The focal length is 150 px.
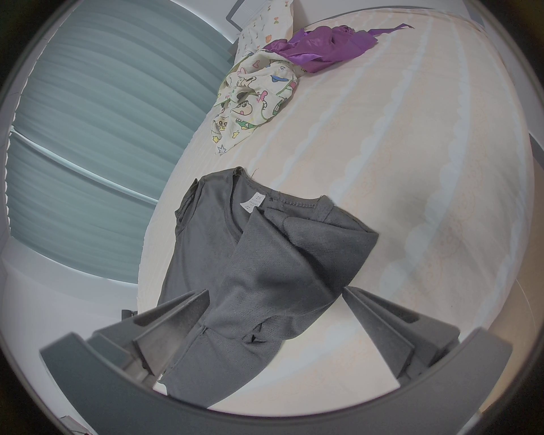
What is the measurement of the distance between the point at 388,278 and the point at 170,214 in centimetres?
67.1

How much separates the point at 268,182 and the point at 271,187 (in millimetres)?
12

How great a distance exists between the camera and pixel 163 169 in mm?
1250

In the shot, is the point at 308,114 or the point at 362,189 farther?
the point at 308,114

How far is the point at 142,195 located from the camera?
1.242 m

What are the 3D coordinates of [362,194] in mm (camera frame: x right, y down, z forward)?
(75, -19, 110)

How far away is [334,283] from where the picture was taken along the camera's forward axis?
9.9cm

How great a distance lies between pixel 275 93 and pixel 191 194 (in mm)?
309

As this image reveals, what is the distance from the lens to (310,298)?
103 millimetres

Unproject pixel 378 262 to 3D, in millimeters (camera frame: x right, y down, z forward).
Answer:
(75, 31, 87)

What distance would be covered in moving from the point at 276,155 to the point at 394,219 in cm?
16.4

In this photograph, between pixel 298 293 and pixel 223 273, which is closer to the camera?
pixel 298 293

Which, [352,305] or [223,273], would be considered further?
[223,273]

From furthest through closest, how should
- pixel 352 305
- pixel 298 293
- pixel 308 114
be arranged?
pixel 308 114 → pixel 298 293 → pixel 352 305

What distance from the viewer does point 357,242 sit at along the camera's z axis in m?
0.096

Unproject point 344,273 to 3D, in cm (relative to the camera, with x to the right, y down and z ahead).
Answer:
(5.3, 4.1, 9.7)

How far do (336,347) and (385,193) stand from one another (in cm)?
12.4

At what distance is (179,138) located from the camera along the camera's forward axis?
1.180 m

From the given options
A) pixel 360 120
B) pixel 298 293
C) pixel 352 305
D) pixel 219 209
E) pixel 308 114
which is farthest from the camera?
pixel 219 209

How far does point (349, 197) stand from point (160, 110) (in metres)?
1.656

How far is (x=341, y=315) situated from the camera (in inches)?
3.53

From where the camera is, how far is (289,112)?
21.7 cm

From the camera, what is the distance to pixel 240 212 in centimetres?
20.3
